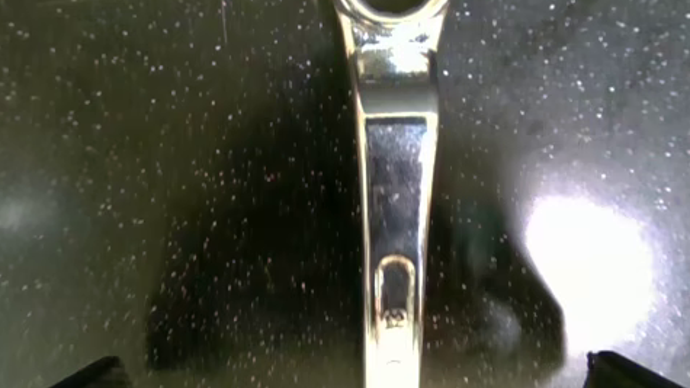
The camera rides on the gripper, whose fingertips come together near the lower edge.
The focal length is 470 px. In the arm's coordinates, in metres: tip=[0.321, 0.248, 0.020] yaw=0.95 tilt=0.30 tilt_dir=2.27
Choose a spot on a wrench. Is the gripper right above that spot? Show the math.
Wrench: at (391, 41)
Spot straight below the gripper: (347, 359)
Offset right in the picture ≈ 0.008 m
Offset up in the picture ≈ 0.068 m
Picture right, in the arm's axes = (cos(yaw), sin(yaw)) = (cos(0.95), sin(0.95)) = (0.582, 0.813)
Picture up, in the arm's axes = (-sin(yaw), cos(yaw)) = (-0.813, 0.582)
Move = offset right × picture right + offset up × picture up = 0.008 × (0.582, 0.813) + 0.068 × (-0.813, 0.582) = (-0.051, 0.046) m
Goal = tip + move = (0.321, 0.248) + (-0.051, 0.046) = (0.270, 0.294) m
Distance to move = √((-0.051)² + 0.046²) = 0.069 m
Lined up (within 0.02 m)? 0.069 ≥ 0.02, so no
